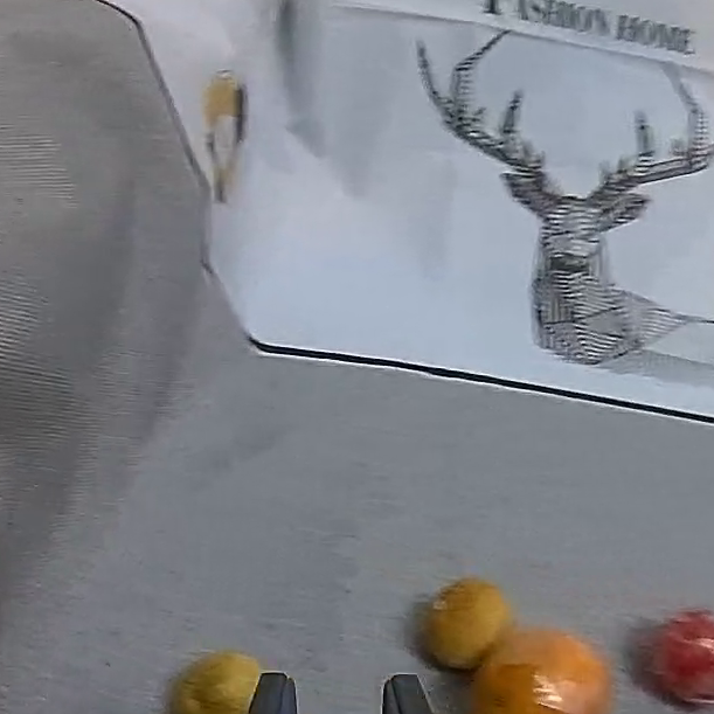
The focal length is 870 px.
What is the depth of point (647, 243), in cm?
44.4
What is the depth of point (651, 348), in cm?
41.9
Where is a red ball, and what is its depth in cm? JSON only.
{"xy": [698, 654], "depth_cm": 25.4}
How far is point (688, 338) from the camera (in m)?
0.427
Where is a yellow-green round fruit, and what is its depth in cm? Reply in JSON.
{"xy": [471, 612], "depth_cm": 25.7}
